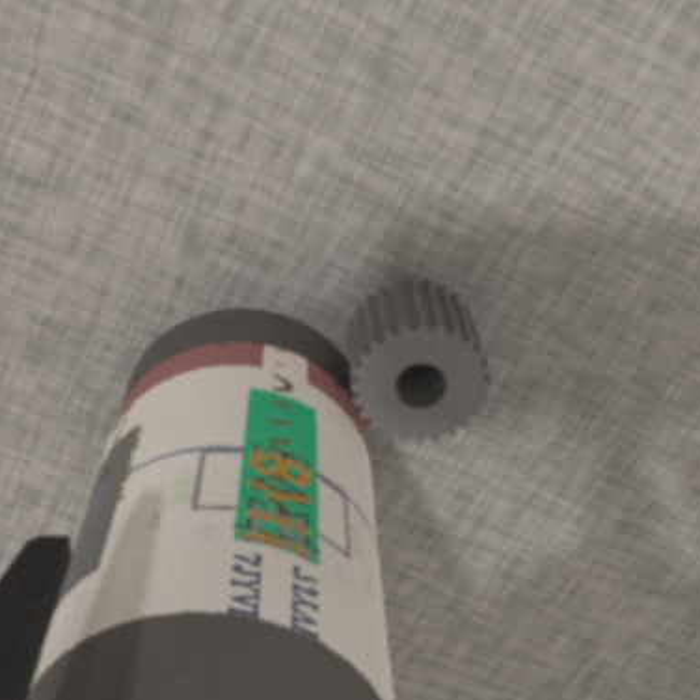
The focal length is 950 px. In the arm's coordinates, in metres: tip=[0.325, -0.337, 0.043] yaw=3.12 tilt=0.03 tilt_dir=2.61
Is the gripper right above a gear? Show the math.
Gear: at (406, 339)
Going straight down, the gripper lands at: (371, 255)
Error right in the image ≈ 0.006 m
Error up in the image ≈ -0.009 m
Image right, in the arm's axes = (cos(yaw), sin(yaw)) = (cos(3.12), sin(3.12)) = (-1.000, 0.022)
Image up, in the arm's axes = (-sin(yaw), cos(yaw)) = (-0.022, -1.000)
Move = error right × image right + error up × image up = 0.006 × (-1.000, 0.022) + (-0.009) × (-0.022, -1.000) = (-0.006, 0.009) m
Goal = tip + move = (0.325, -0.337) + (-0.006, 0.009) = (0.319, -0.328) m
Distance to move = √((-0.006)² + 0.009²) = 0.011 m
Lined up (within 0.02 m)? 0.011 < 0.02, so yes
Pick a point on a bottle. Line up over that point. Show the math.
Bottle: at (224, 555)
Going straight down, the gripper lands at: (371, 255)
Error right in the image ≈ -0.025 m
Error up in the image ≈ -0.012 m
Image right, in the arm's axes = (cos(yaw), sin(yaw)) = (cos(3.12), sin(3.12)) = (-1.000, 0.022)
Image up, in the arm's axes = (-sin(yaw), cos(yaw)) = (-0.022, -1.000)
Move = error right × image right + error up × image up = -0.025 × (-1.000, 0.022) + (-0.012) × (-0.022, -1.000) = (0.025, 0.011) m
Goal = tip + move = (0.325, -0.337) + (0.025, 0.011) = (0.350, -0.326) m
Distance to move = √(0.025² + 0.011²) = 0.027 m
Lined up already (within 0.02 m)? 0.027 ≥ 0.02, so no
